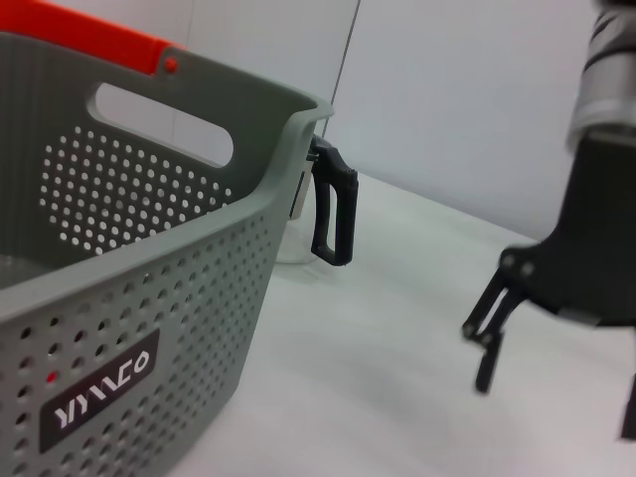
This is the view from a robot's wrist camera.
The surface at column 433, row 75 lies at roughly 35 inches from the camera.
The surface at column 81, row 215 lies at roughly 17 inches from the camera.
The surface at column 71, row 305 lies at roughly 7 inches from the camera.
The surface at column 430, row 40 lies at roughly 34 inches from the camera.
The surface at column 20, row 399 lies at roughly 7 inches from the camera.
